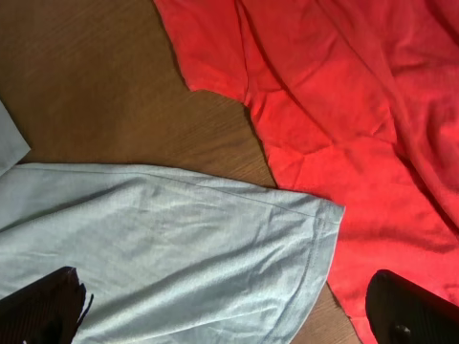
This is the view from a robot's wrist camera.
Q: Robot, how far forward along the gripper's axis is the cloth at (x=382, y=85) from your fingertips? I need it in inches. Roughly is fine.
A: 9
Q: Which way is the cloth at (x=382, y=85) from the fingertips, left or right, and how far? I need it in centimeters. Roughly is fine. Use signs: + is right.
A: +15
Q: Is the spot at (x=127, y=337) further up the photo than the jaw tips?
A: no
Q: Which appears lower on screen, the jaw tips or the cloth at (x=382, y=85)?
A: the jaw tips
